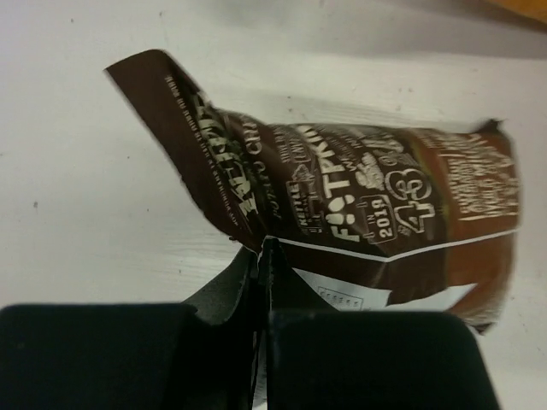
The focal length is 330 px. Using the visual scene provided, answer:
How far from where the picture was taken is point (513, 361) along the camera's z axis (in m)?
0.283

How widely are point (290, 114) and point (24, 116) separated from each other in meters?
0.217

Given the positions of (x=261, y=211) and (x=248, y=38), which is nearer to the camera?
(x=261, y=211)

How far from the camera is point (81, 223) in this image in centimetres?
27.7

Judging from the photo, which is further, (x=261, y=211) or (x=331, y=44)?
(x=331, y=44)

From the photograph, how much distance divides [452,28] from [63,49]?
0.308 metres

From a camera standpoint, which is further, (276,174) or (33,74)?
(33,74)

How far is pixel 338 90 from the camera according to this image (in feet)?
0.863

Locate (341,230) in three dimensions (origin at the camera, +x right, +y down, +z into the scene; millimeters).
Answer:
(29, 11, 156)

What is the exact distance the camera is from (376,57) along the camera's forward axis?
26.0 cm

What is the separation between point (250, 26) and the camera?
0.851 feet

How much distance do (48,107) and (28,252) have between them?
123mm

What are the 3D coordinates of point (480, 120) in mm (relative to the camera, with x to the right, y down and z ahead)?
(161, -69, 263)

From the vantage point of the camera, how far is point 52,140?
27.1 cm

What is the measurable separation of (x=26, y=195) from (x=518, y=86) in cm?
41.0

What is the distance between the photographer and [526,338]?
280 millimetres

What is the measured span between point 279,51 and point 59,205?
0.723 ft

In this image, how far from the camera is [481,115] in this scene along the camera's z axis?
263mm

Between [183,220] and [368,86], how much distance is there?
0.185 m

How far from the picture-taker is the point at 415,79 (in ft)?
0.856

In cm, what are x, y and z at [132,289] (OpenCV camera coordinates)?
(-12.5, 7.0, 28.3)
